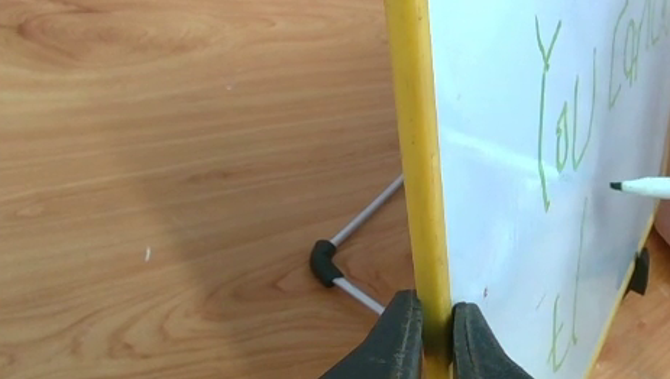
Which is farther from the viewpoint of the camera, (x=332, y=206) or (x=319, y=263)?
(x=332, y=206)

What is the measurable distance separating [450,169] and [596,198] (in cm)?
14.7

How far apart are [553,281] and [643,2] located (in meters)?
0.135

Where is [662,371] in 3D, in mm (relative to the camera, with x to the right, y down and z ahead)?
(207, 115, 362)

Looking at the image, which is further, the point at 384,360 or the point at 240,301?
the point at 240,301

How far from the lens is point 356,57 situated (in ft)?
1.465

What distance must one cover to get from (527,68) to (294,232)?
191mm

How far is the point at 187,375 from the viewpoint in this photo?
255 millimetres

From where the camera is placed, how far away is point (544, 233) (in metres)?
0.189

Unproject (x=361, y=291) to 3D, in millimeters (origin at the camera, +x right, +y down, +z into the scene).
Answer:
(14, 51, 314)

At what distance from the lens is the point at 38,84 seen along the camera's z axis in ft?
1.062

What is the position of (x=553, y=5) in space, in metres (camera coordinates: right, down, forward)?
(0.058, -0.049, 0.162)

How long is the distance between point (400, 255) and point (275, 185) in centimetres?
7.6

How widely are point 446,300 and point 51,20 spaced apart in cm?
29.9

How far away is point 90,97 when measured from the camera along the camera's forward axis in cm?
33.1

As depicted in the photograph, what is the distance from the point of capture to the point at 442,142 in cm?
12.0

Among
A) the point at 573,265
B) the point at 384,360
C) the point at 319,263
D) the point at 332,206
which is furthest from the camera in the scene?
the point at 332,206

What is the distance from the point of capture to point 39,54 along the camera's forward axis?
336mm

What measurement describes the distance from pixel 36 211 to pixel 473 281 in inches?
8.05

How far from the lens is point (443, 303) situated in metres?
0.132

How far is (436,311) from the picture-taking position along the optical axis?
0.433 ft

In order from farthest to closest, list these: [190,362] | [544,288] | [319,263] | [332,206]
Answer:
[332,206] > [319,263] > [190,362] > [544,288]

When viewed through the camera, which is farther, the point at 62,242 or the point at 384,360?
the point at 62,242
